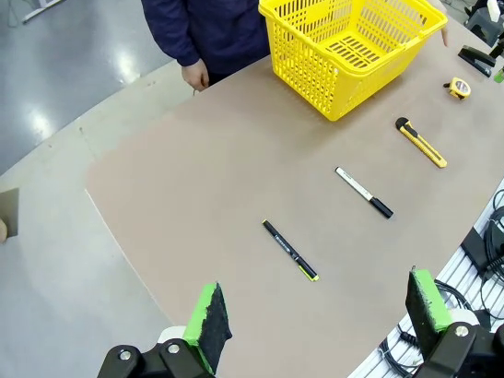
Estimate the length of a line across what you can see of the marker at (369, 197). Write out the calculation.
Real size ≈ 13.7 cm
Edges: (336, 167), (391, 216)
Size in the image = √((391 - 336)² + (216 - 167)²) = 74 px
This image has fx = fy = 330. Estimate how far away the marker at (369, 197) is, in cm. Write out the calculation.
Depth = focal length · real size / size in the image = 330 · 13.7 / 74 = 61.1 cm
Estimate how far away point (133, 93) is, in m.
1.755
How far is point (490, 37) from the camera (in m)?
2.134
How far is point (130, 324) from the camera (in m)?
1.193
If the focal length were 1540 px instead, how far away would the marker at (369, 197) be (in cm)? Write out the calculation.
Depth = focal length · real size / size in the image = 1540 · 13.7 / 74 = 285.1 cm
